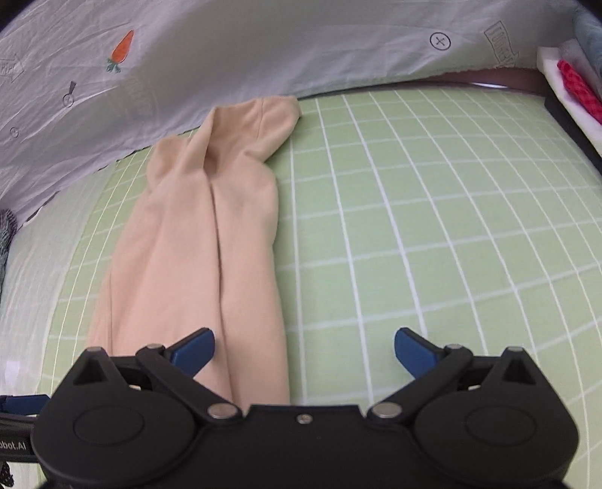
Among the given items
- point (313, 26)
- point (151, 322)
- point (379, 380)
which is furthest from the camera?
point (313, 26)

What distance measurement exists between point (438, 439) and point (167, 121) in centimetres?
49.0

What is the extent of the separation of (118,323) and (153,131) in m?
0.35

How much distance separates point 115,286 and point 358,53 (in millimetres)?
392

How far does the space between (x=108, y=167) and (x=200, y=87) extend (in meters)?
0.22

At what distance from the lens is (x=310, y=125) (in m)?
0.31

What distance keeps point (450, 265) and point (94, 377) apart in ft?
0.68

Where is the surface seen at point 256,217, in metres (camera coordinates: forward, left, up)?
(0.210, 0.039, 0.033)

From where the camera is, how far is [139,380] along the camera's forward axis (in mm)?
75

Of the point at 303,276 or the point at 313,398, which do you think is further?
the point at 303,276

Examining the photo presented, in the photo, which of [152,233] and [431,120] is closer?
[152,233]

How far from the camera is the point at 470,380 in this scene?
0.07 m

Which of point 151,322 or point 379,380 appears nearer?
point 379,380

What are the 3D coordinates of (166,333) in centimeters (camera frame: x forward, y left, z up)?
(16.8, 9.5, -4.9)

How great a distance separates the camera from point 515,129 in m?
0.26

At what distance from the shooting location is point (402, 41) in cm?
27.7

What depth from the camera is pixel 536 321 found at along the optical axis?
0.465ft

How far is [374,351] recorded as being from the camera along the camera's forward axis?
0.521 feet

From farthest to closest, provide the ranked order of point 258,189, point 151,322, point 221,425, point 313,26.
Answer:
point 313,26 → point 258,189 → point 151,322 → point 221,425

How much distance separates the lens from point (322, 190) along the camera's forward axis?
9.47 inches

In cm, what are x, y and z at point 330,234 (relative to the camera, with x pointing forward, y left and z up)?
(21.2, -1.8, 2.0)

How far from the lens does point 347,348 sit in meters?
0.16

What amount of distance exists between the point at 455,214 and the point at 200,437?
0.729 feet
